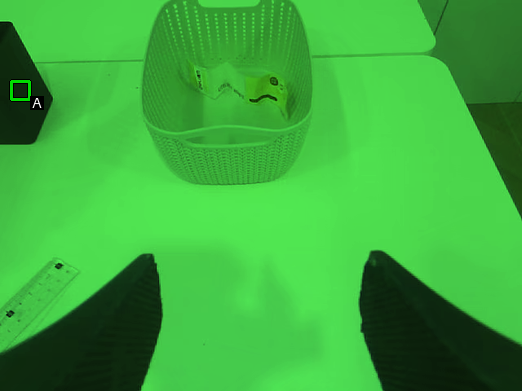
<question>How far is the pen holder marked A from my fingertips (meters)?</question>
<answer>about 0.395 m</answer>
